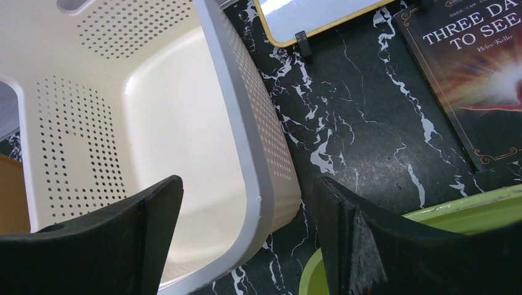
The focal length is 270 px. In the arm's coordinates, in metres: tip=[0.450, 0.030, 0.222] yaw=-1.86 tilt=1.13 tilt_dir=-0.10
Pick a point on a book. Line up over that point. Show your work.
Book: at (463, 34)
Spot straight below the gripper: (253, 182)
Error right in the image ≈ 0.181 m
Error up in the image ≈ 0.174 m
Image right, in the arm's axes = (cos(yaw), sin(yaw)) = (cos(-1.86), sin(-1.86)) = (-0.285, -0.958)
Image up, in the arm's axes = (-sin(yaw), cos(yaw)) = (0.958, -0.285)
Move = error right * image right + error up * image up = 0.181 * (-0.285, -0.958) + 0.174 * (0.958, -0.285) = (0.115, -0.223) m
Goal = tip + move = (0.450, 0.030) + (0.115, -0.223) = (0.565, -0.193) m
Distance to move = sqrt(0.115^2 + (-0.223)^2) = 0.251 m
Lined up already (within 0.02 m)? 0.251 >= 0.02, so no
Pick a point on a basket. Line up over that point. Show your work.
Basket: at (129, 72)
Spot straight below the gripper: (253, 182)
Error right in the image ≈ -0.303 m
Error up in the image ≈ 0.218 m
Image right, in the arm's axes = (cos(yaw), sin(yaw)) = (cos(-1.86), sin(-1.86)) = (-0.285, -0.958)
Image up, in the arm's axes = (-sin(yaw), cos(yaw)) = (0.958, -0.285)
Move = error right * image right + error up * image up = -0.303 * (-0.285, -0.958) + 0.218 * (0.958, -0.285) = (0.295, 0.228) m
Goal = tip + move = (0.450, 0.030) + (0.295, 0.228) = (0.745, 0.258) m
Distance to move = sqrt(0.295^2 + 0.228^2) = 0.373 m
Lined up already (within 0.02 m)? 0.373 >= 0.02, so no
